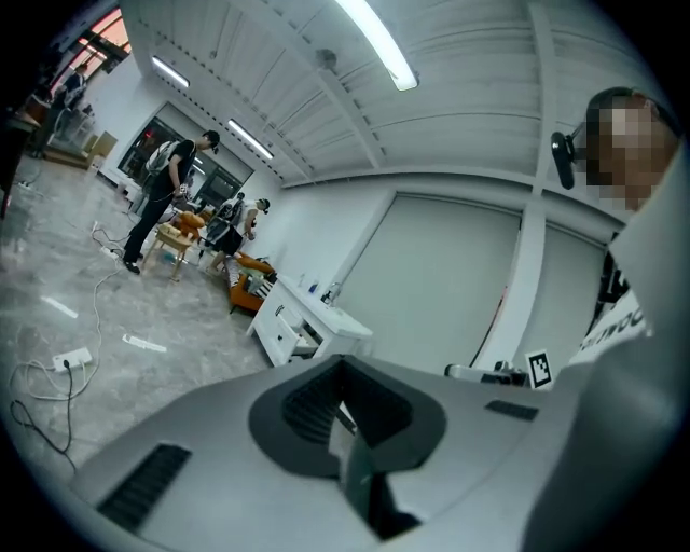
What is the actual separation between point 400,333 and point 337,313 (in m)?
0.61

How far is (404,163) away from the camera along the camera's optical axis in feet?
6.03

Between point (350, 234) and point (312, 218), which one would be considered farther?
point (312, 218)

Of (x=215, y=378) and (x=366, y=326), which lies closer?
(x=215, y=378)

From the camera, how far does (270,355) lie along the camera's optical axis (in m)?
1.27

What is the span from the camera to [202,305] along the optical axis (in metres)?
1.45

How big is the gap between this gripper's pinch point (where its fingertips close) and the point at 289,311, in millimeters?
1356

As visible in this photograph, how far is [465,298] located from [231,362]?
6.648 ft

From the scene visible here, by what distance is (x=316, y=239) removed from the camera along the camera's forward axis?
95.28 inches

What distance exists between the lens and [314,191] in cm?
330.9

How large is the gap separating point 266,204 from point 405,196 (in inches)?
88.99

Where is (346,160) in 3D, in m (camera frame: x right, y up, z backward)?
(0.038, 1.989, -2.445)

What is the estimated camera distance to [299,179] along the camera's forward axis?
149.58 inches

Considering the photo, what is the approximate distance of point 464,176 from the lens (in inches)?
56.10

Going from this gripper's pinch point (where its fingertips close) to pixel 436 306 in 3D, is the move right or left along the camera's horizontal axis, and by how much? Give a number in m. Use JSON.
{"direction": "right", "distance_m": 0.808}

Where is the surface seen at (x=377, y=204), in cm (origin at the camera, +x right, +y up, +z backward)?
(44.1, 94.1, -201.4)

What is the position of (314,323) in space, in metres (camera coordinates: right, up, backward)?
(-0.221, -0.356, -1.150)

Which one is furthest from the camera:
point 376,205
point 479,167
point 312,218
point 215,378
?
point 312,218

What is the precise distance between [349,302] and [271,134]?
346.4cm

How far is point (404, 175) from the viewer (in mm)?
1959

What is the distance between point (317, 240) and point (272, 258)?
1201 millimetres

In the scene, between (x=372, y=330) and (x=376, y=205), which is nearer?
(x=372, y=330)

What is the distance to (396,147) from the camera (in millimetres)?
1728

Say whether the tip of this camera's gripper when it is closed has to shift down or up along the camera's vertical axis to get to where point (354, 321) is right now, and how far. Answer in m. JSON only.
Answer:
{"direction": "down", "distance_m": 0.380}

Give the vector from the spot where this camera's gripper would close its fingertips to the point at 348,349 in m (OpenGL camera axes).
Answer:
(0.028, -0.563, -1.162)

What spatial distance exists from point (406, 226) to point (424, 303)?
94.3 cm

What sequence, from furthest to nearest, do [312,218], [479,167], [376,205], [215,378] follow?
[312,218] → [376,205] → [479,167] → [215,378]
